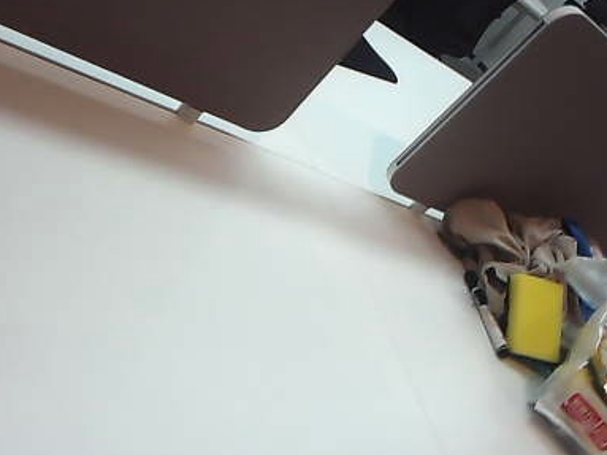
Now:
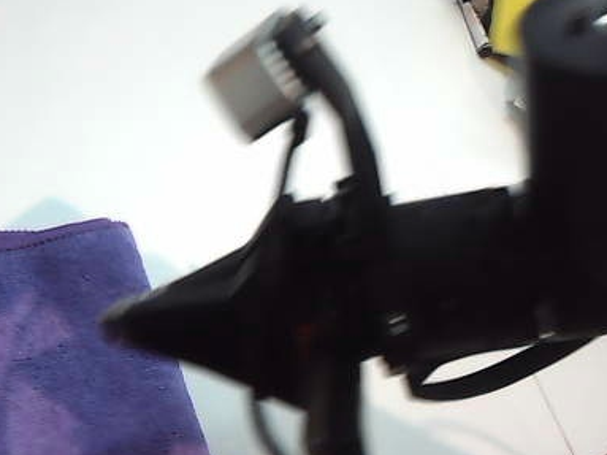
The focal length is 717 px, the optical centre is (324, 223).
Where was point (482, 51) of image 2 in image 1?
[501, 352]
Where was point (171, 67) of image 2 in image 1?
[208, 388]
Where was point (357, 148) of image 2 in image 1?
moved
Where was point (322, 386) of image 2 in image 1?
moved
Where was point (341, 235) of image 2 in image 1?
moved
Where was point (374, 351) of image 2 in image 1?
moved
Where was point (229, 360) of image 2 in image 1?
out of view
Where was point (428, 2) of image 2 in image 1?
[447, 306]
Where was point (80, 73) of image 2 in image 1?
[124, 401]
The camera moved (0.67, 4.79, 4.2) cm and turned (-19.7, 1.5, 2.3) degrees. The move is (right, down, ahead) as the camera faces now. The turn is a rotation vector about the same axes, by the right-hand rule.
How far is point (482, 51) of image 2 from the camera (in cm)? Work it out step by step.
Match in image 1: (501, 352)
Lens distortion: small
With the camera's turn undone = (501, 352) rotated by (19.7, -1.5, -2.3) degrees = (481, 96)
Parallax in y = 96 − 51 = 45 px
Pixels from centre = 96 − 223 = -127 px
Depth = (focal length × move down − pixels from centre × move ahead) / parallax = (717 × 4.79 − (-127) × 4.2) / 45 = (3434.43 − (-533.4)) / 45 = 3967.83 / 45 = 88.2 cm
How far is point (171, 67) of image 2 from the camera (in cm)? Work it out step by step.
Match in image 1: (208, 388)
Lens distortion: small
With the camera's turn undone = (208, 388) rotated by (19.7, -1.5, -2.3) degrees = (193, 143)
Parallax in y = 143 − 67 = 76 px
Pixels from centre = 143 − 223 = -80 px
Depth = (focal length × move down − pixels from centre × move ahead) / parallax = (717 × 4.79 − (-80) × 4.2) / 76 = (3434.43 − (-336)) / 76 = 3770.43 / 76 = 49.6 cm
